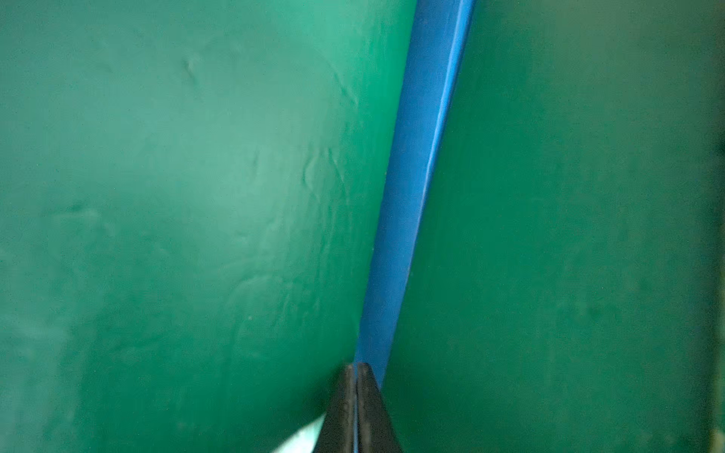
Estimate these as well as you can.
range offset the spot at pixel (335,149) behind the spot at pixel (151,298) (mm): 24
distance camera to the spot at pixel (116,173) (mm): 45
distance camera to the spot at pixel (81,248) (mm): 44
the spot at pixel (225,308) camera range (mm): 62
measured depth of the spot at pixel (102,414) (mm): 49
